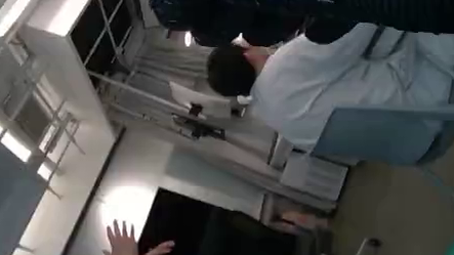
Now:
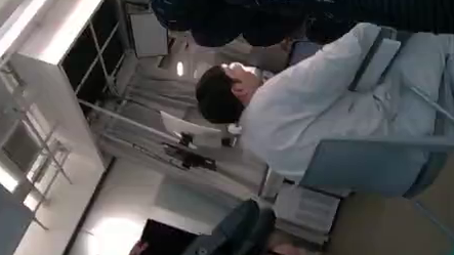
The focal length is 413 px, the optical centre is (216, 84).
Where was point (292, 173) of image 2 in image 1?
[304, 141]
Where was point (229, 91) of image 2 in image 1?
[240, 60]
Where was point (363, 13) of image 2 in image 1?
on the gripper
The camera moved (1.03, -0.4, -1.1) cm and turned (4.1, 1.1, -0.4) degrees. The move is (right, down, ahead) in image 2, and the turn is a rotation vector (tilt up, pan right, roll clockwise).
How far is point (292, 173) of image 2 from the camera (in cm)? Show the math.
In image 1: (304, 141)
Lens distortion: small
With the camera's turn undone = (304, 141) rotated by (-4.1, -1.1, 0.4) degrees = (296, 172)
Shift in x = 296 - 292 = 4 px, too small to triangulate
Depth ≈ 117.3 cm
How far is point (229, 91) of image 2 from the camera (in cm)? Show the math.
In image 1: (240, 60)
Lens distortion: small
With the camera's turn undone = (240, 60) rotated by (-4.1, -1.1, 0.4) degrees = (232, 90)
Shift in x = 232 - 229 = 3 px, too small to triangulate
Depth ≈ 126.5 cm
